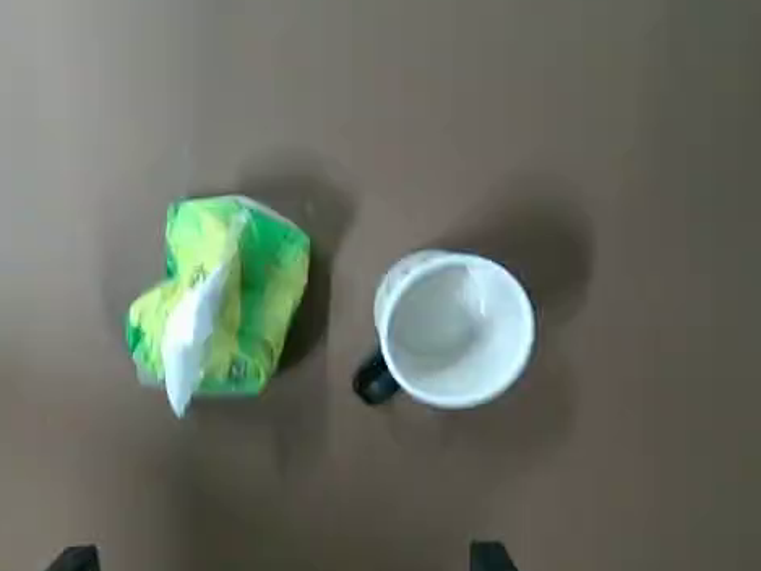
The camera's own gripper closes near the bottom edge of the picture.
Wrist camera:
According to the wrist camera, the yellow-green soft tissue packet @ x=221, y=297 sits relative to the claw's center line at two inches up.
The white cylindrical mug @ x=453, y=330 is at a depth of nineteen inches.
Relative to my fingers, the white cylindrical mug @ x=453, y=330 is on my right.
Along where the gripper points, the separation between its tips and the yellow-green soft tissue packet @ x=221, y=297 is ten inches.
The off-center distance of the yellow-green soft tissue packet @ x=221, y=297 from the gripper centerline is two inches to the left.
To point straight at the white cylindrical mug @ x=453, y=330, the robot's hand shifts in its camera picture up.
